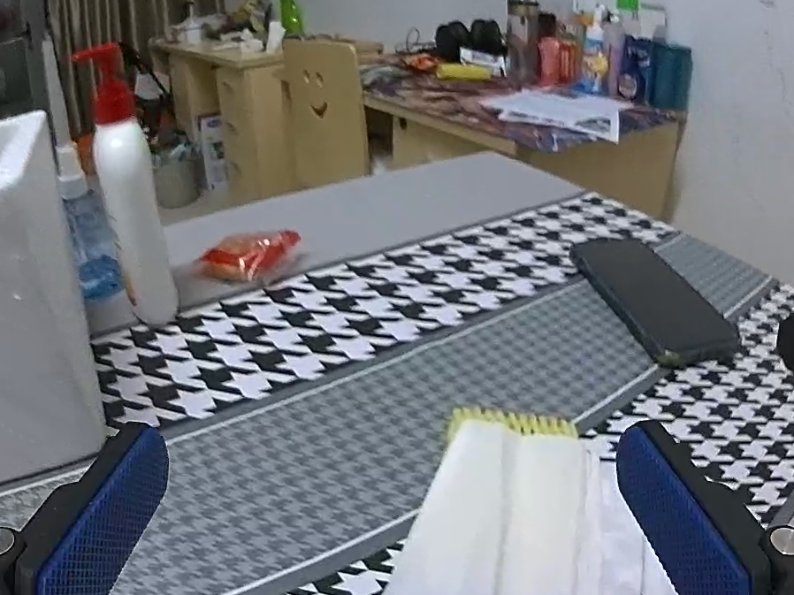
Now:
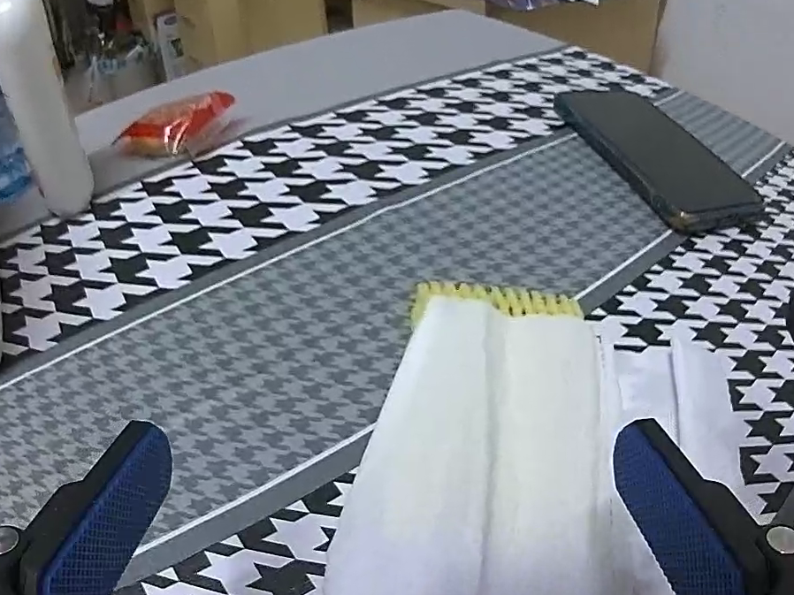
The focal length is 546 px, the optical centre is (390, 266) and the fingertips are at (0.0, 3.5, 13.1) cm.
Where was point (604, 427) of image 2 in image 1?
[588, 513]
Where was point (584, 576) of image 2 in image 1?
out of view
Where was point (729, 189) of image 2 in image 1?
[710, 328]
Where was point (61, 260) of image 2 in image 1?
[153, 363]
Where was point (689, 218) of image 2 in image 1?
[672, 356]
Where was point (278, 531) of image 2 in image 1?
[343, 582]
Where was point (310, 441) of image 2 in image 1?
[369, 520]
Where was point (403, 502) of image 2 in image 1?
[439, 561]
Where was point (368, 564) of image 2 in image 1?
out of view
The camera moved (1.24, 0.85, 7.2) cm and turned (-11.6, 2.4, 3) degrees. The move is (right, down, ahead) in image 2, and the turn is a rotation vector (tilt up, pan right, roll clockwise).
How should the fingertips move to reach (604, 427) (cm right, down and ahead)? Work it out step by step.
In image 1: (588, 513)
Lens distortion: too large to triangulate
Depth by eye ≈ 16.7 cm
Right of the camera ≈ 7.1 cm
Down from the camera ≈ 5.4 cm
Offset = (right, down, depth) - fingertips = (7.1, 5.4, 16.7) - (0.0, 3.5, 13.1) = (7.1, 1.9, 3.6) cm
Between the fingers? no
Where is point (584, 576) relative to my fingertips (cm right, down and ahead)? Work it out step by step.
In image 1: out of view, so can't triangulate
Depth by eye ≈ 12.9 cm
Right of the camera ≈ 5.4 cm
Down from the camera ≈ 8.7 cm
Offset = (right, down, depth) - fingertips = (5.4, 8.7, 12.9) - (0.0, 3.5, 13.1) = (5.4, 5.2, -0.2) cm
Between the fingers? no
